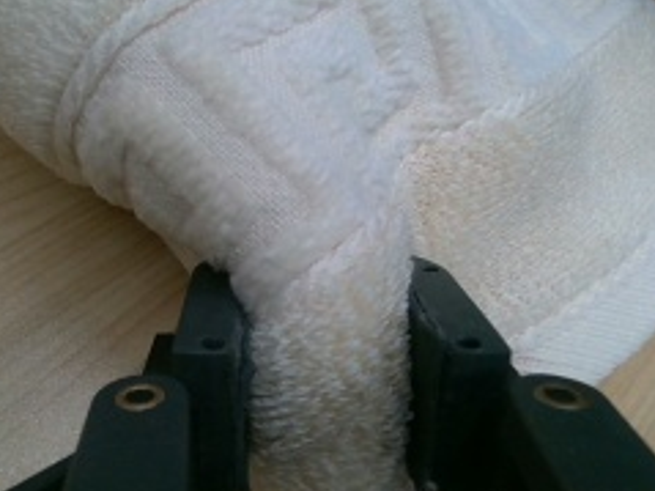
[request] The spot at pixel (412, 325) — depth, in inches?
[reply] 3.4 in
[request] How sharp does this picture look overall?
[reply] It looks rather soft and low in resolution, with fine details a little blurry.
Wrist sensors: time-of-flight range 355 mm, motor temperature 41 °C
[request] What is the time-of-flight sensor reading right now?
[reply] 355 mm
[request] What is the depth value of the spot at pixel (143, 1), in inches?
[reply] 3.2 in
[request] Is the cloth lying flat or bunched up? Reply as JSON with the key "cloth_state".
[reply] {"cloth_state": "bunched up"}
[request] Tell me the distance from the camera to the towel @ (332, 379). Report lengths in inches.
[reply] 3.3 in
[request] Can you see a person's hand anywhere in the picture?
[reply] No, there's no hand in view.
